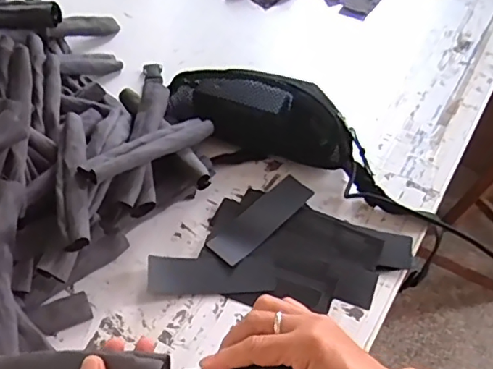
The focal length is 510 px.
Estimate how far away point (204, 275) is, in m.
0.585
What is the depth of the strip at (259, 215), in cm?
63.4
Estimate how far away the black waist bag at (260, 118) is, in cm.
70.5
